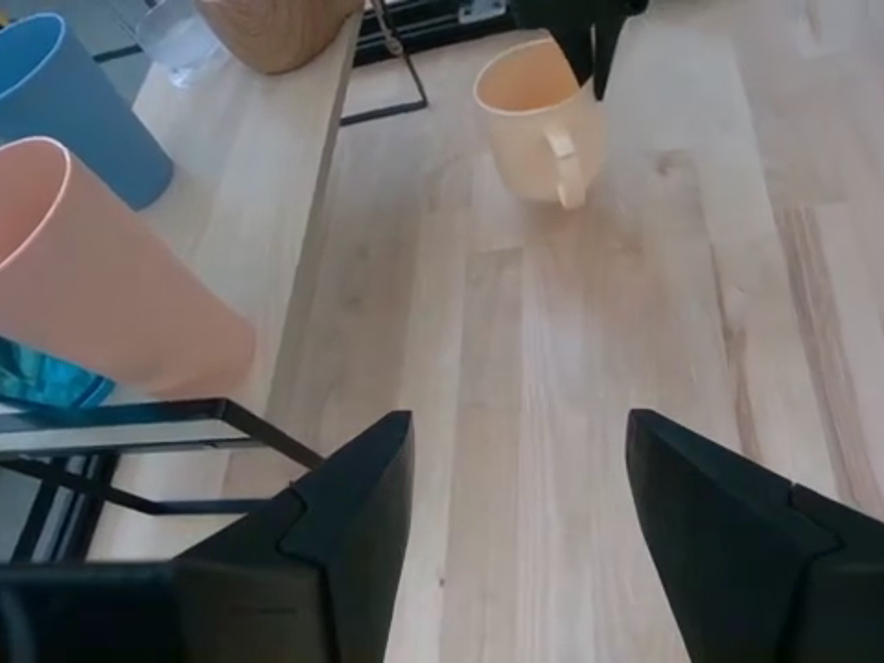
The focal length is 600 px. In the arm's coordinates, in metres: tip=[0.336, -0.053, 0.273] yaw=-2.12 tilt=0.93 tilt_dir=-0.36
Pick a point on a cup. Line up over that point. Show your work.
Cup: at (544, 116)
Going straight down, the gripper lands at: (613, 619)
Offset right in the picture ≈ -0.001 m
Offset up in the picture ≈ 0.293 m
Picture right, in the arm's axes = (cos(yaw), sin(yaw)) = (cos(-2.12), sin(-2.12)) = (-0.522, -0.853)
Picture up, in the arm's axes = (-sin(yaw), cos(yaw)) = (0.853, -0.522)
Move = offset right × picture right + offset up × picture up = -0.001 × (-0.522, -0.853) + 0.293 × (0.853, -0.522) = (0.250, -0.152) m
New position = tip + move = (0.336, -0.053) + (0.250, -0.152) = (0.586, -0.205) m
Distance to move = √(0.250² + (-0.152)²) = 0.293 m
Lined up already (within 0.02 m)? 0.293 ≥ 0.02, so no
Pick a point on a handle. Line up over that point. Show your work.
Handle: at (571, 190)
Going straight down, the gripper lands at: (613, 619)
Offset right in the picture ≈ 0.009 m, after correcting for the viewing angle (in raw pixels, the point is left of the landing spot)
Offset up in the picture ≈ 0.280 m
Picture right, in the arm's axes = (cos(yaw), sin(yaw)) = (cos(-2.12), sin(-2.12)) = (-0.522, -0.853)
Picture up, in the arm's axes = (-sin(yaw), cos(yaw)) = (0.853, -0.522)
Move = offset right × picture right + offset up × picture up = 0.009 × (-0.522, -0.853) + 0.280 × (0.853, -0.522) = (0.234, -0.154) m
New position = tip + move = (0.336, -0.053) + (0.234, -0.154) = (0.570, -0.207) m
Distance to move = √(0.234² + (-0.154)²) = 0.280 m
Lined up already (within 0.02 m)? 0.280 ≥ 0.02, so no
